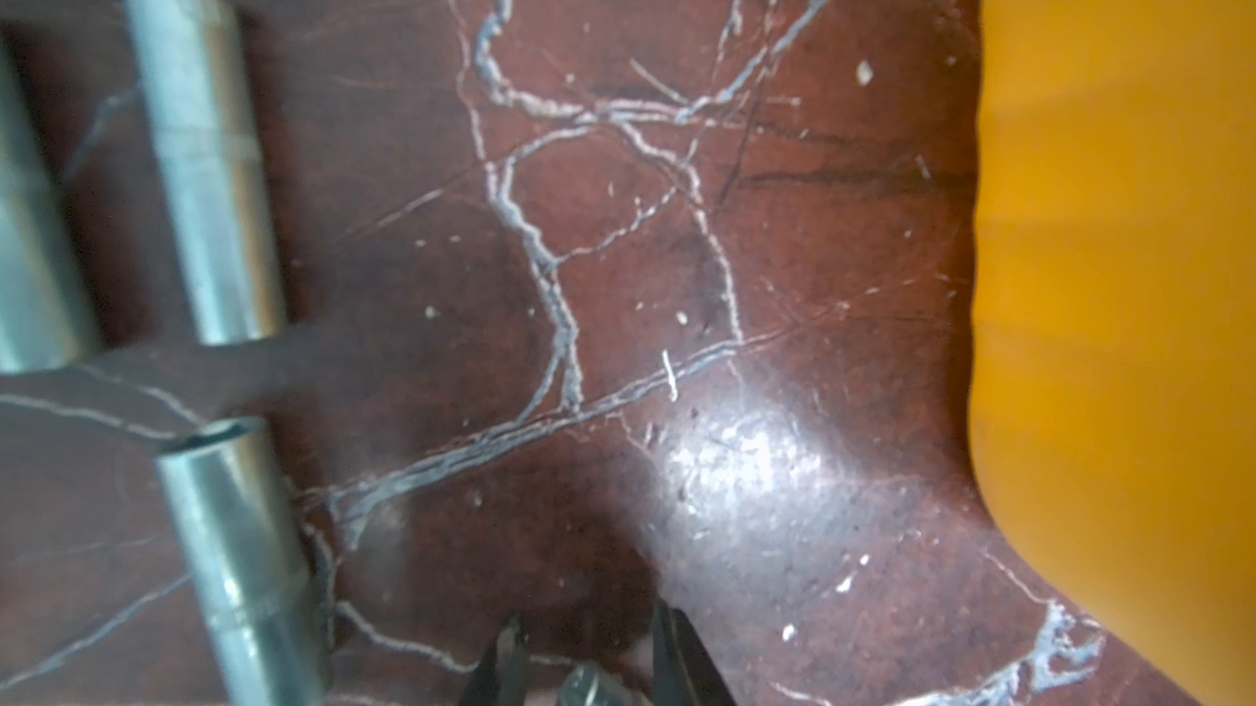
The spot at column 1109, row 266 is 1.2 inches above the table.
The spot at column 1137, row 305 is 1.4 inches above the table.
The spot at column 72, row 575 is 0.0 inches above the table.
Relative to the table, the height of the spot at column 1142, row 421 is 1.5 inches.
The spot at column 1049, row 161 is 0.8 inches above the table.
